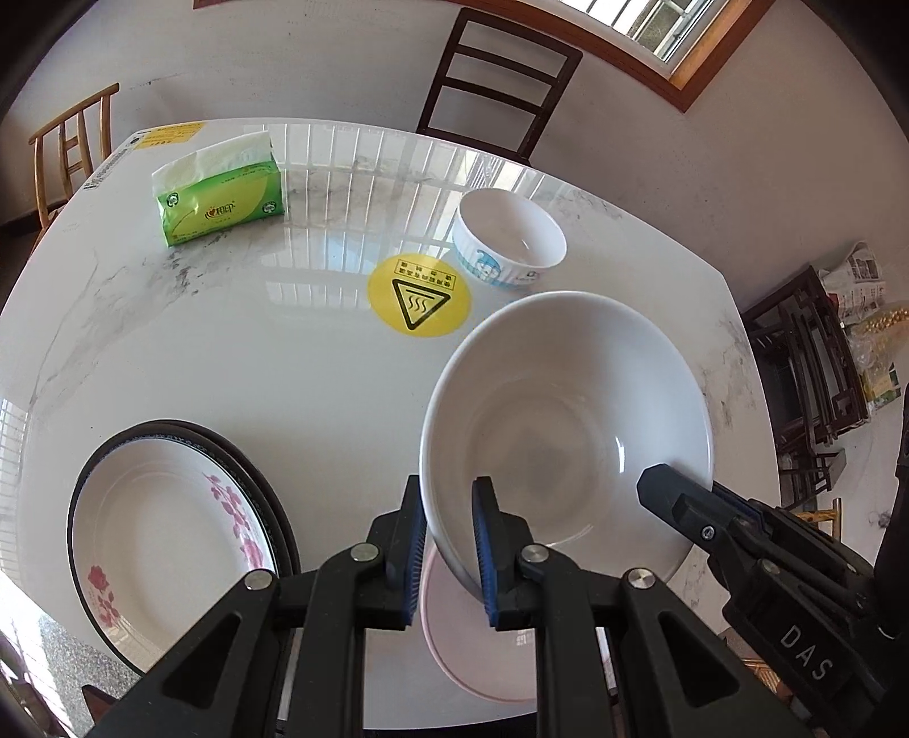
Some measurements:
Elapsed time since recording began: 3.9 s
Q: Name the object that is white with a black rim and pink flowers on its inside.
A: An enamel bowl or basin
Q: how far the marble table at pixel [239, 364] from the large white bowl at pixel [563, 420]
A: 9.4 in
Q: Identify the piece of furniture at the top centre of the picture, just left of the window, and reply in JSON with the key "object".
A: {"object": "chair"}
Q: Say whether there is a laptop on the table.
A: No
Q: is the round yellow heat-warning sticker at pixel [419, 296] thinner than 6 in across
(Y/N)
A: Y
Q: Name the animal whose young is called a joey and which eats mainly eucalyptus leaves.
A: Koala
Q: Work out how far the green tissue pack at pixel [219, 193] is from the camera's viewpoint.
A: 9.3 in
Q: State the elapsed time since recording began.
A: 3.9 s
